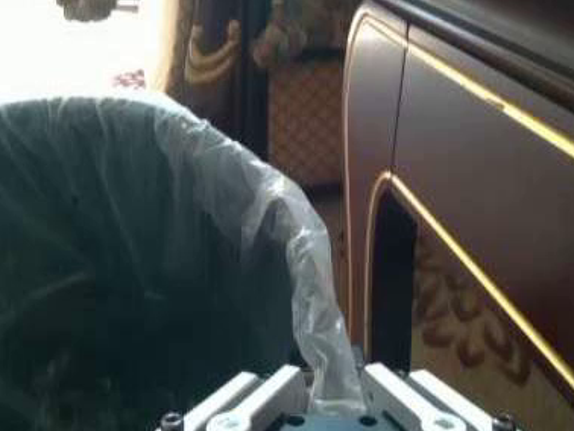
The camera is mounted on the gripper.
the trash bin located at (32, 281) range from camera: 0.246 m
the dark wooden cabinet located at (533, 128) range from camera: 0.302 m
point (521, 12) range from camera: 0.299 m
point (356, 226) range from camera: 0.528 m
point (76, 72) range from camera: 1.629 m
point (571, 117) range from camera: 0.276 m
